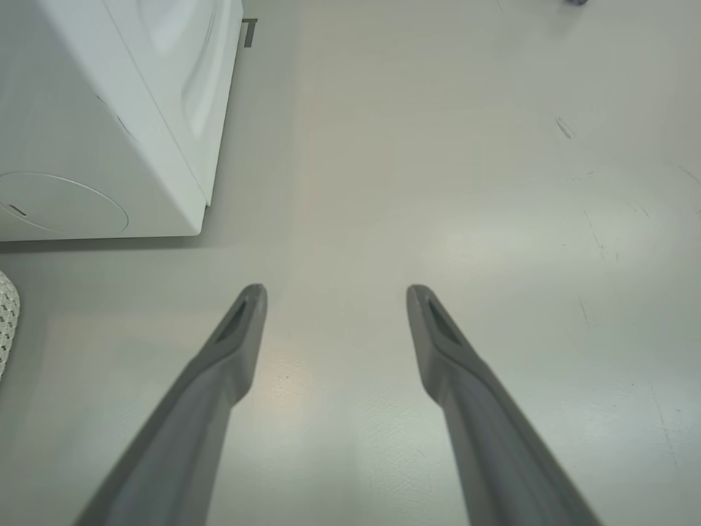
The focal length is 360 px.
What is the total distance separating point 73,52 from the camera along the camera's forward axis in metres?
0.177

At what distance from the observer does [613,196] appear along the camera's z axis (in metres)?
0.449

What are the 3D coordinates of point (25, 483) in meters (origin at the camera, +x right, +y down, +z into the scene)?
(-0.277, 0.190, 0.277)

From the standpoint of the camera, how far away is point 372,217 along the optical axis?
0.417m

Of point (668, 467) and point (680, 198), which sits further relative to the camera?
point (680, 198)

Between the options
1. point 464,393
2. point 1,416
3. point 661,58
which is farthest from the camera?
point 661,58

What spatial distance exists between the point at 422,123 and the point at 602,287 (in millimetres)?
285

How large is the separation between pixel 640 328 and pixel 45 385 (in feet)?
1.895

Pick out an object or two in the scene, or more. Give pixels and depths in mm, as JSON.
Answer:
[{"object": "washing machine", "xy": [96, 124], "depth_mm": 219}, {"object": "floor", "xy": [511, 220], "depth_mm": 425}]

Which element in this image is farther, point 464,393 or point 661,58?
point 661,58

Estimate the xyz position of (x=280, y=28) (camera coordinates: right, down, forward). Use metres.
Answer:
(-0.113, -0.381, 0.571)

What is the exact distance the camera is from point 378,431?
0.317 meters

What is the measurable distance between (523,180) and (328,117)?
0.259 metres

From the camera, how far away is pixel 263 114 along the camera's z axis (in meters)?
0.483

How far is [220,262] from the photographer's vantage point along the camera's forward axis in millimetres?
380

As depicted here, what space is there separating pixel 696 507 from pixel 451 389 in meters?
0.390

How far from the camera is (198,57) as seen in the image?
356 millimetres

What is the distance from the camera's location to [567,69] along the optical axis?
0.555 m
